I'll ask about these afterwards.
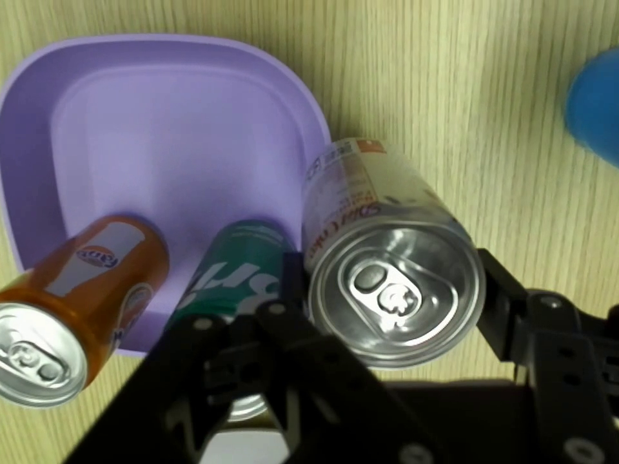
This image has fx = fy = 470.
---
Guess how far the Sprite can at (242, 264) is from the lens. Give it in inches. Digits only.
8.8
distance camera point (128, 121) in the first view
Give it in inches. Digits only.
10.5
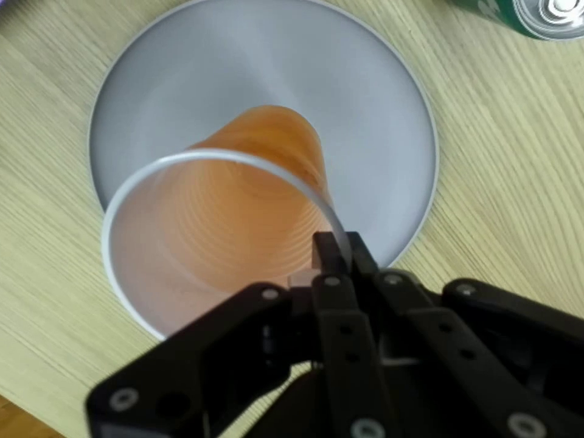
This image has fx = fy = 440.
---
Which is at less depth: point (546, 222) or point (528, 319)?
point (528, 319)
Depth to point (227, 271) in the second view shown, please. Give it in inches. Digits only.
8.4
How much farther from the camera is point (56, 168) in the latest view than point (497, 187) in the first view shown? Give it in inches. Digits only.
3.2
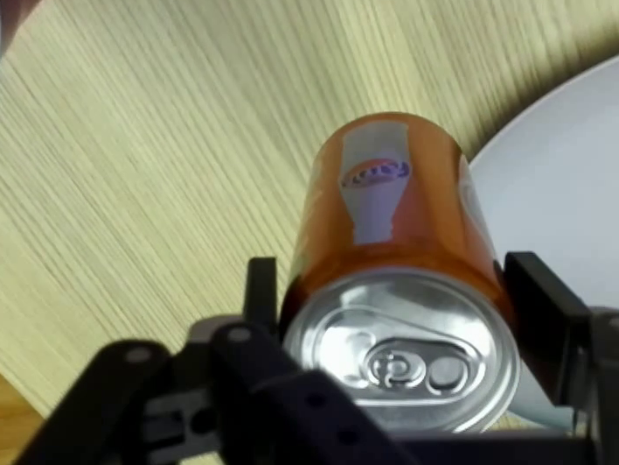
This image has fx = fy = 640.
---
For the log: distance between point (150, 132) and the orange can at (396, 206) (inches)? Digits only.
8.1
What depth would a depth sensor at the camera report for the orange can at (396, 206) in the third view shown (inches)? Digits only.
6.1
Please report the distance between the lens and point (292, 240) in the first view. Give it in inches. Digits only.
11.2
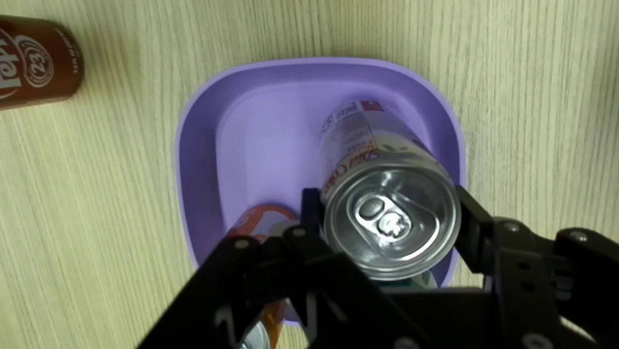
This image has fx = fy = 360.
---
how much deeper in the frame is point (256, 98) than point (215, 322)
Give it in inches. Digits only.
6.5
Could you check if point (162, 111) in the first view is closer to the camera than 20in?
Yes
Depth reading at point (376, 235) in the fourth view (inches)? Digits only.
5.9
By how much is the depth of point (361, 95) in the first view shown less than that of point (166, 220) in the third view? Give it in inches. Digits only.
4.0
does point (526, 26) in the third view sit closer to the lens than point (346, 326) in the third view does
No
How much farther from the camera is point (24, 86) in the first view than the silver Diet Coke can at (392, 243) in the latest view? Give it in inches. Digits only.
3.5
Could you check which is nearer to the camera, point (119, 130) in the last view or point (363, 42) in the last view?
point (363, 42) in the last view
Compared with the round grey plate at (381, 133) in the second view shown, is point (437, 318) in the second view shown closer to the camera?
Yes
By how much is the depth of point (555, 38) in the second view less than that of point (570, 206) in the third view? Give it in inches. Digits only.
5.2
